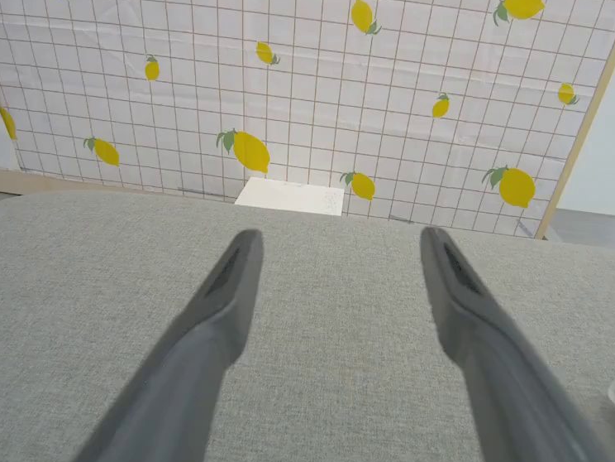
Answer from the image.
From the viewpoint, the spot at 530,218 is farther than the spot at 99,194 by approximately 481 mm.
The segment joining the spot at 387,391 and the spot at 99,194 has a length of 357 mm.
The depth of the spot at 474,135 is 833 mm.
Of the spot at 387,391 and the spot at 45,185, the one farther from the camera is the spot at 45,185.
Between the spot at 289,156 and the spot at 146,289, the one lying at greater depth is the spot at 289,156.
